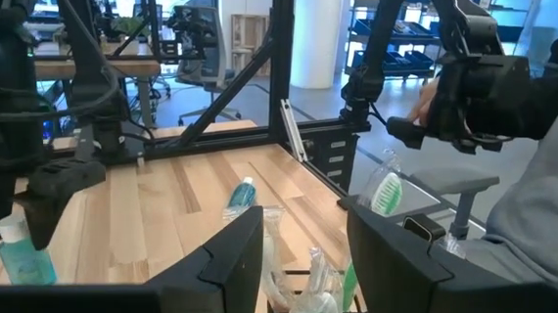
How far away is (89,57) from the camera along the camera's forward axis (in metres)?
0.518

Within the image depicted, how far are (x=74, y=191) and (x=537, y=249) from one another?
79.1cm

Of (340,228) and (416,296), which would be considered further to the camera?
(340,228)

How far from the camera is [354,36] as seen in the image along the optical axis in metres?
4.296

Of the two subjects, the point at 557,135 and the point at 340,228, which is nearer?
the point at 340,228

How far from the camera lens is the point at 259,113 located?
334.0 centimetres

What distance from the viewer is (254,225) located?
0.087 meters

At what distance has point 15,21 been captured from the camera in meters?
0.263

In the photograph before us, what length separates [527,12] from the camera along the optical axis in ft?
14.173

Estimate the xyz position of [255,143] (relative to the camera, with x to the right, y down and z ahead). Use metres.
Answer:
(-0.056, -0.031, 0.745)

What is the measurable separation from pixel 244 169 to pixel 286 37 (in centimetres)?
28.9

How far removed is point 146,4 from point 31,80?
1.832m

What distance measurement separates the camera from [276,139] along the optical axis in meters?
0.759

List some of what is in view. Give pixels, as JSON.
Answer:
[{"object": "toothbrush tops", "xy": [309, 283]}]

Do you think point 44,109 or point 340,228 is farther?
point 340,228

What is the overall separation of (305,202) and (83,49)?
0.441 metres

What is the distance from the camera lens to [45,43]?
2015mm

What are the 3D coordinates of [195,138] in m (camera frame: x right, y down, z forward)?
(-0.181, -0.039, 0.687)
